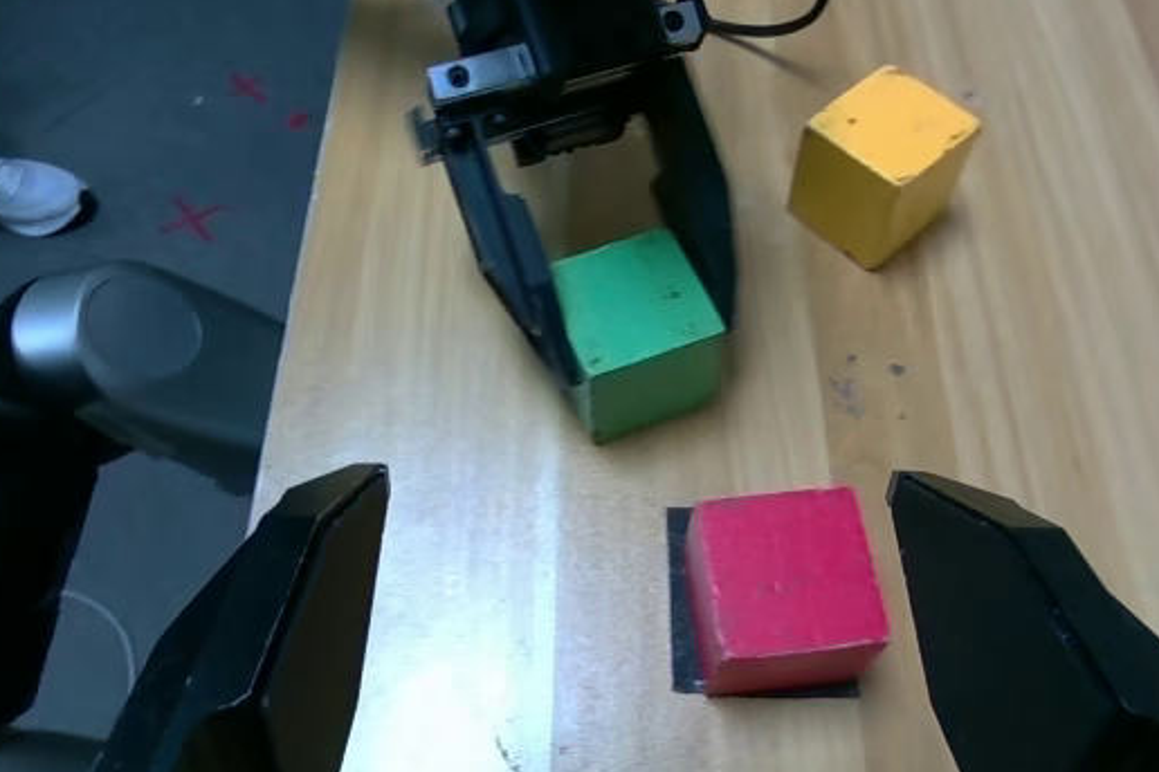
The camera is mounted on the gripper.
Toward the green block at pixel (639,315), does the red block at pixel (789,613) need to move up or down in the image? up
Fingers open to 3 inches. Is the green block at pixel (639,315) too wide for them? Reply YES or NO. NO
